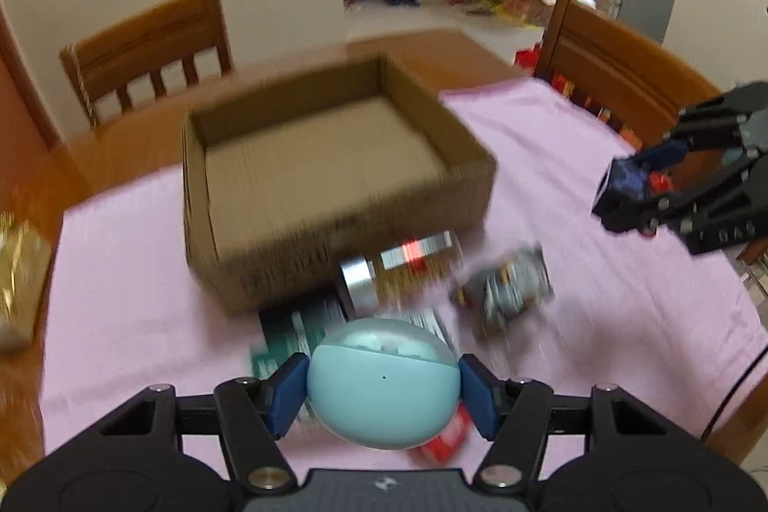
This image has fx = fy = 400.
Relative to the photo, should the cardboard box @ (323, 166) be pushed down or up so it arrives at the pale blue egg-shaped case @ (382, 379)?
down
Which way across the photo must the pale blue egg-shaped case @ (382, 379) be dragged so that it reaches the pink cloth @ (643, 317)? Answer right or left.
right
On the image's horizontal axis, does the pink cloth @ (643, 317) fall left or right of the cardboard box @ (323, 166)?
right
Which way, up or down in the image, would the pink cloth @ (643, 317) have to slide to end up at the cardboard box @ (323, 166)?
up
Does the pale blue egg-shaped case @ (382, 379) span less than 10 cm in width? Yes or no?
yes
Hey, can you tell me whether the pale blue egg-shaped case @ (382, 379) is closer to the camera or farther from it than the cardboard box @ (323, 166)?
closer
